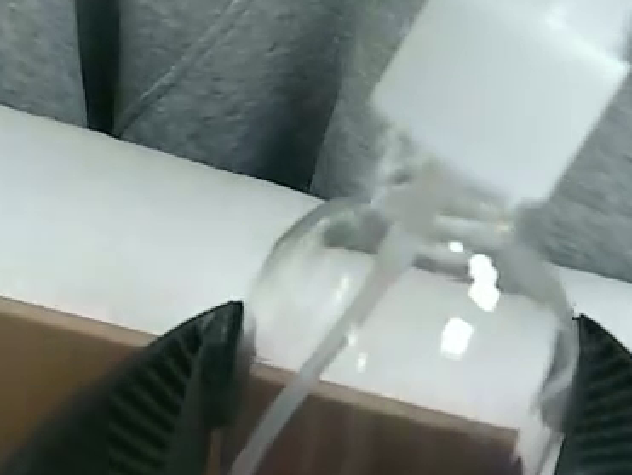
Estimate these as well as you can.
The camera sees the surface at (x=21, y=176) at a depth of 0.27 metres.
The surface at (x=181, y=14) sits 0.30 metres from the camera.
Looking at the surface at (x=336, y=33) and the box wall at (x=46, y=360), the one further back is the surface at (x=336, y=33).
